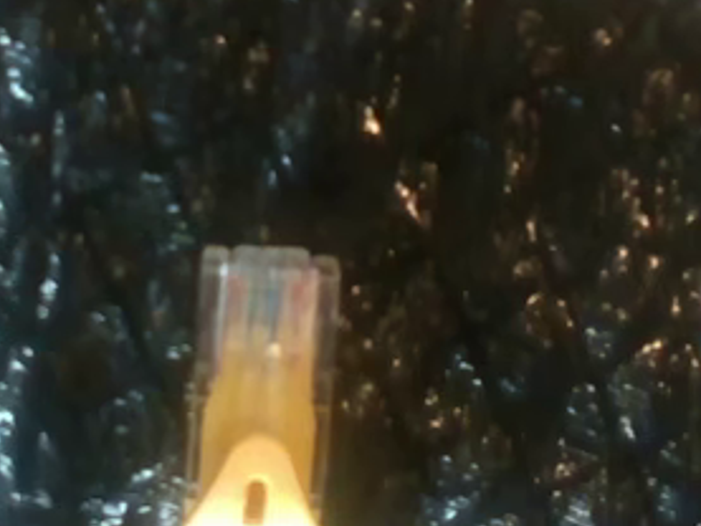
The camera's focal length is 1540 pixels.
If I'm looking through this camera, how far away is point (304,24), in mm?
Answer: 132 mm from the camera.
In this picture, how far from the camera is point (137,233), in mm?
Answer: 134 mm from the camera.
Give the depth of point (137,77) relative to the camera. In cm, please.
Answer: Depth: 13.0 cm.
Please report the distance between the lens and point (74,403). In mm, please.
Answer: It's about 138 mm away.
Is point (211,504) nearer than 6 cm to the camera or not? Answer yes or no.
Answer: no
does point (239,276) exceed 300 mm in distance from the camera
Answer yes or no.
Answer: no
